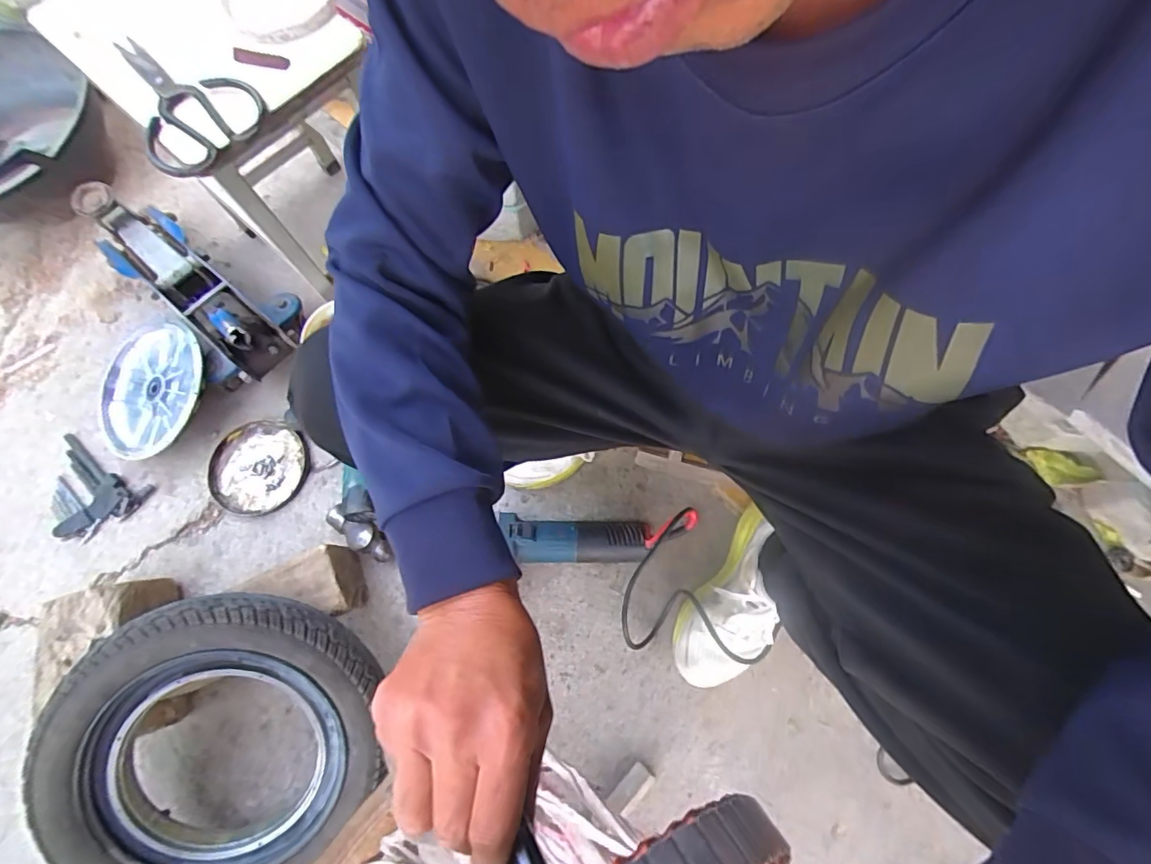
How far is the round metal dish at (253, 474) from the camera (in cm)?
79.4
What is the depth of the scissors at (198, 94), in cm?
54.4
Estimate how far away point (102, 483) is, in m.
0.762
